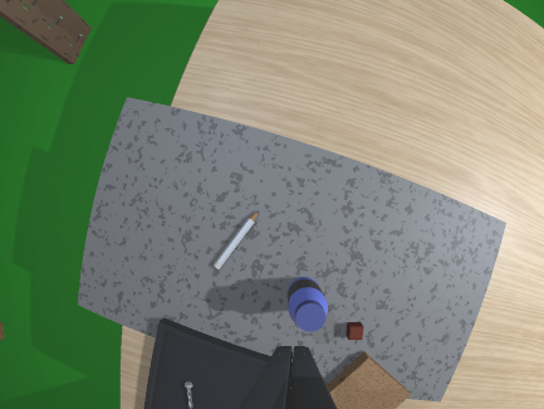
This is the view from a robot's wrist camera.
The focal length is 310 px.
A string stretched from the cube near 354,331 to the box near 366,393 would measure 0.098 m.
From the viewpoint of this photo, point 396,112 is 0.386 m away.
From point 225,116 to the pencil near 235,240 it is 0.162 m.
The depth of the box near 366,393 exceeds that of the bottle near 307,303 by 0.067 m.
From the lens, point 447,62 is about 0.386 m away.
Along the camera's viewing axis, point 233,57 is 0.397 m out.
